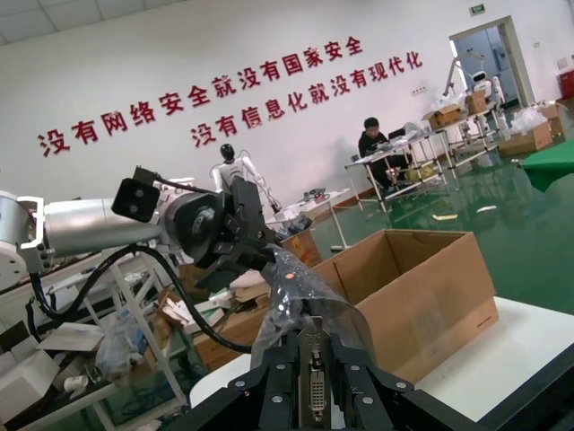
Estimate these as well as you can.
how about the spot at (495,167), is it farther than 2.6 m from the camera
yes
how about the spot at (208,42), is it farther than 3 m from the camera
yes
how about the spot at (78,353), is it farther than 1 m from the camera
yes
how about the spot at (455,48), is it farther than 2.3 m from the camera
yes
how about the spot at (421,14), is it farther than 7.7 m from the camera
no
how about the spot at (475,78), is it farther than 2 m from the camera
yes
